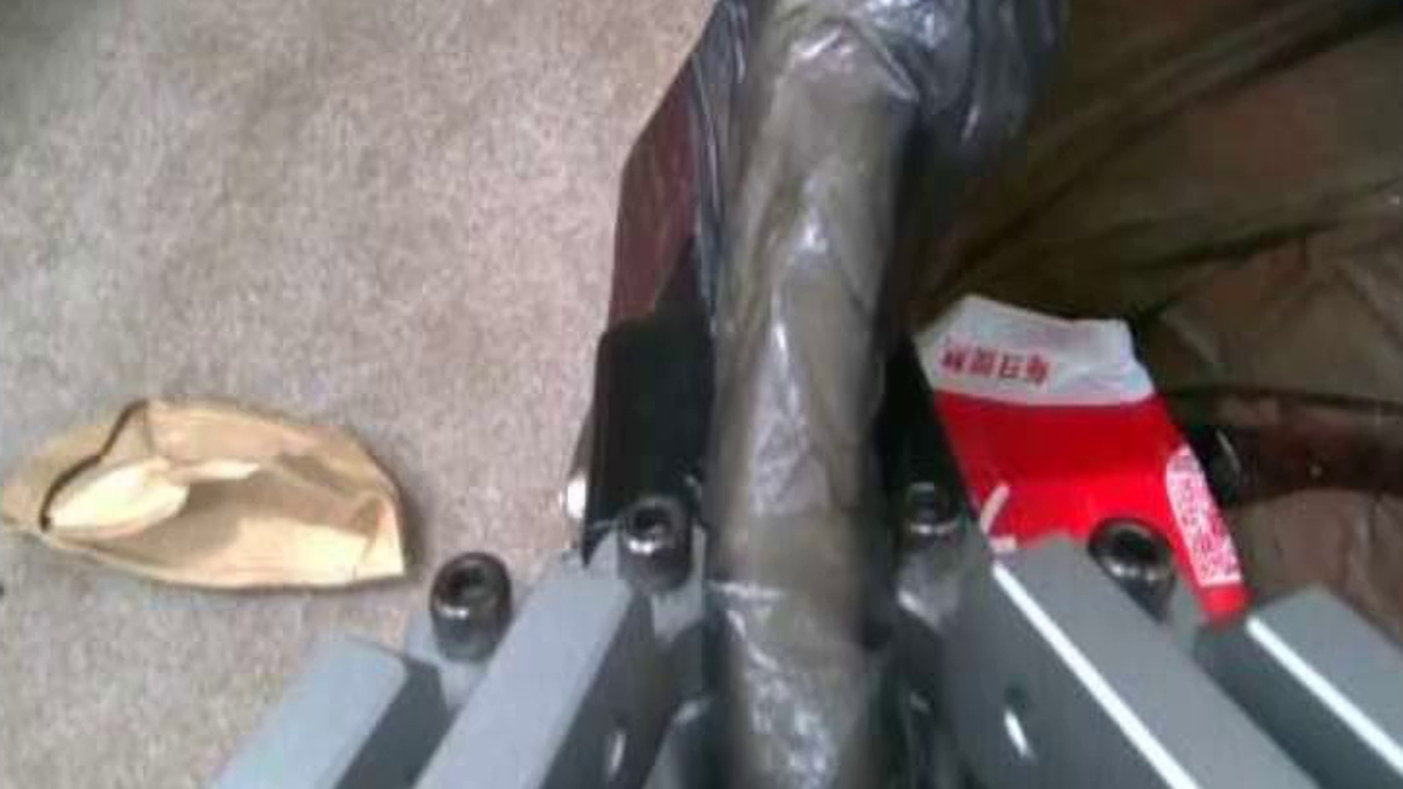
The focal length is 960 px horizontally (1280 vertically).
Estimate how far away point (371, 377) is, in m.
0.57
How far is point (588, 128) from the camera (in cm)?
64.6
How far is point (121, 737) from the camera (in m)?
0.49
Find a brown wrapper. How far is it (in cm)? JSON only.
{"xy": [200, 499], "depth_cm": 48.6}
